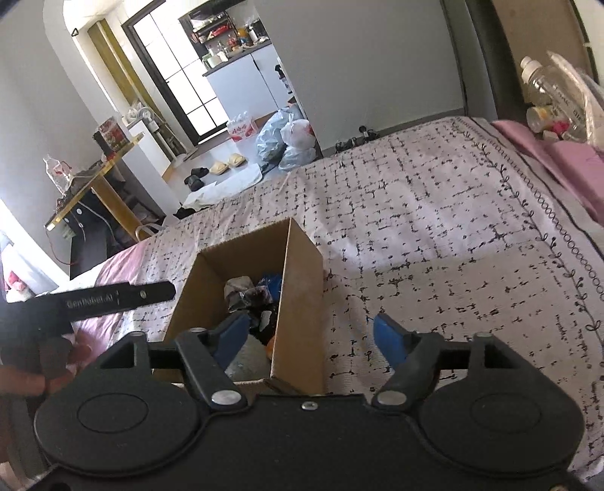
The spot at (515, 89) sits 43 cm from the camera.
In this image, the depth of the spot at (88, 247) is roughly 114 cm.
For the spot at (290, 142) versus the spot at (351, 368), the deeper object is the spot at (290, 142).
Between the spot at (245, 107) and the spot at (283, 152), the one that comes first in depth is the spot at (283, 152).
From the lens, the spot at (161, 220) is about 163 cm away.
